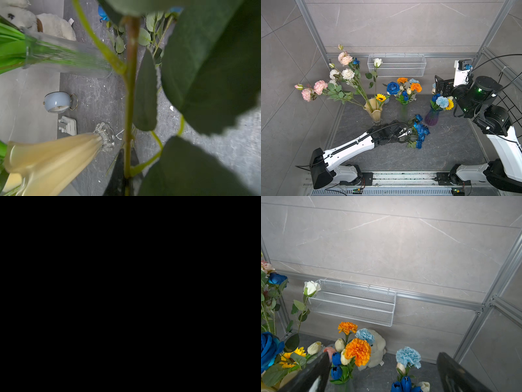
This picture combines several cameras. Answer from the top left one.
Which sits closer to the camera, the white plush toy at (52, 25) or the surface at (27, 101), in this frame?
the white plush toy at (52, 25)
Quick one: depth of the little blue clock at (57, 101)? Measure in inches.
The little blue clock at (57, 101) sits about 15.3 inches away.
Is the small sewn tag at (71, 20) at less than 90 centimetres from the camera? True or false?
True.
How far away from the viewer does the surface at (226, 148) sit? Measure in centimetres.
About 21.2 centimetres from the camera.
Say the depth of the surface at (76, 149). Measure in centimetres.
Roughly 25.8 centimetres from the viewpoint.
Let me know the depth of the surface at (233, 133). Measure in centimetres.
Depth: 20.5 centimetres.
